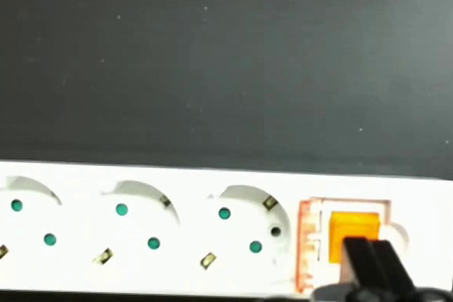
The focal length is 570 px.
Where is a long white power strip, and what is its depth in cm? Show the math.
Position in the image: (28, 225)
Edges: (108, 292), (113, 167)
Apparent span = √((113 - 108)² + (292 - 167)²) = 125 px
Actual span ≈ 5.1 cm
Distance = focal length · actual span / apparent span = 570 · 5.1 / 125 = 23.3 cm
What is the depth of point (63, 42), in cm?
24.7
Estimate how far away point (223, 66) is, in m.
0.25
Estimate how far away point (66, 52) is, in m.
0.25
